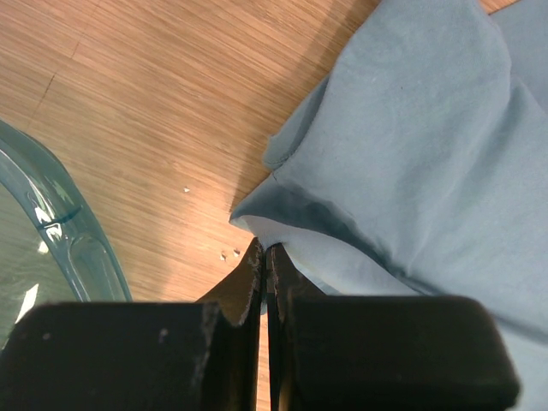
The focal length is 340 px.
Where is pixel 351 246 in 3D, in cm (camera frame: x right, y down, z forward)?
(6.0, 3.1, 26.5)

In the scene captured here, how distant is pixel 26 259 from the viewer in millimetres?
244

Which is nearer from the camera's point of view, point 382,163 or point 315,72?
point 315,72

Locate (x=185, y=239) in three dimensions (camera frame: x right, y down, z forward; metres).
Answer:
(-0.068, 0.024, 0.254)

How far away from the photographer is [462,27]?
21.0 cm

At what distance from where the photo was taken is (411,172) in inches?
10.13

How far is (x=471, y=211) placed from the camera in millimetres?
278

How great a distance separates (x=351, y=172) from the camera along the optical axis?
0.250 meters

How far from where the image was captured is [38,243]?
0.791 ft

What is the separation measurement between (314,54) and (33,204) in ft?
0.590

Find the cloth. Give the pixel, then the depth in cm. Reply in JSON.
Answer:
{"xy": [411, 128], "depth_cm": 24.6}

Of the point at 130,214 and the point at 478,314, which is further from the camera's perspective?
the point at 130,214

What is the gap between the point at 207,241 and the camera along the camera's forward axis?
257mm

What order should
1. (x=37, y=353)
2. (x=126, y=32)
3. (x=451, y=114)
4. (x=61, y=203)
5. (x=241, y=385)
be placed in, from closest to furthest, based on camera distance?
(x=37, y=353) < (x=241, y=385) < (x=61, y=203) < (x=126, y=32) < (x=451, y=114)

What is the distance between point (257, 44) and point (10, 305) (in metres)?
0.265

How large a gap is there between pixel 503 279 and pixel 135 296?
327mm

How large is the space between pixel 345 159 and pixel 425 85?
0.245ft

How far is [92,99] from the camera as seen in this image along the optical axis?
0.693 ft
